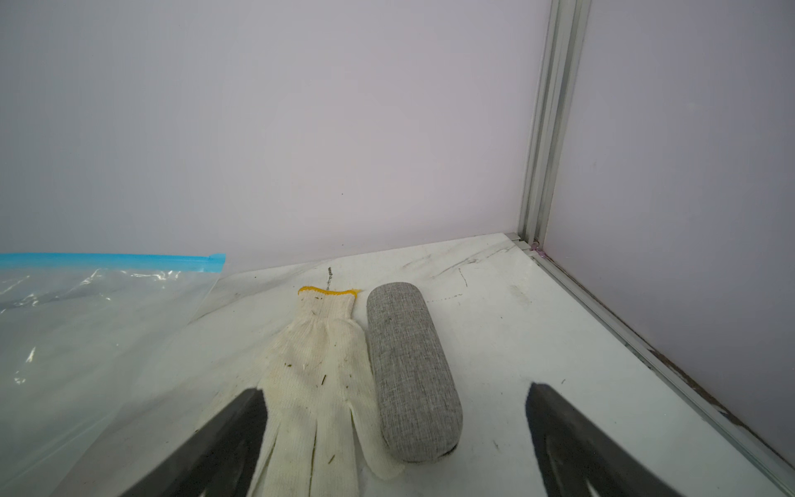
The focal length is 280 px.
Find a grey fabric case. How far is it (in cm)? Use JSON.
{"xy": [408, 370], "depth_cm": 20.9}
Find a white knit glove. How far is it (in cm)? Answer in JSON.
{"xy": [318, 370], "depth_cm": 24.5}
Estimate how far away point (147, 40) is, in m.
0.297
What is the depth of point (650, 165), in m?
0.282
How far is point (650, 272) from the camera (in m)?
0.293
